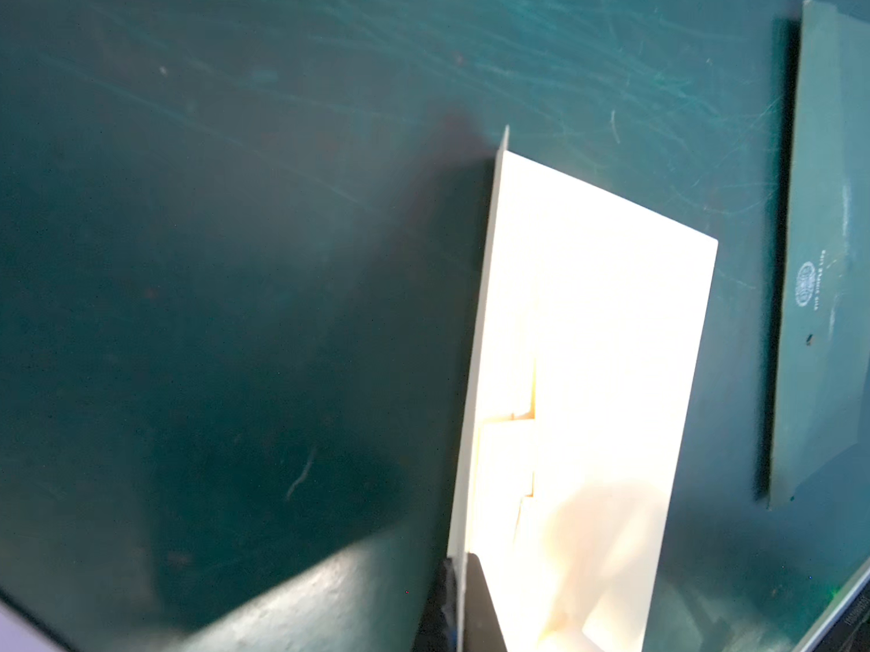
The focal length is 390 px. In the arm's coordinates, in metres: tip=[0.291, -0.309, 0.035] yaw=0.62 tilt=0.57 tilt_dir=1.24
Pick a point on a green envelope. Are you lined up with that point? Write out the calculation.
Green envelope: at (847, 82)
Going straight down, the gripper lands at: (425, 508)
Error right in the picture ≈ 0.211 m
Error up in the picture ≈ 0.146 m
Picture right, in the arm's axes = (cos(yaw), sin(yaw)) = (cos(0.62), sin(0.62)) = (0.814, 0.581)
Picture up, in the arm's axes = (-sin(yaw), cos(yaw)) = (-0.581, 0.814)
Move = error right * picture right + error up * picture up = 0.211 * (0.814, 0.581) + 0.146 * (-0.581, 0.814) = (0.087, 0.241) m
Target = tip + move = (0.291, -0.309) + (0.087, 0.241) = (0.378, -0.068) m
Distance to move = sqrt(0.087^2 + 0.241^2) = 0.256 m
Lined up (within 0.02 m)? 0.256 >= 0.02, so no
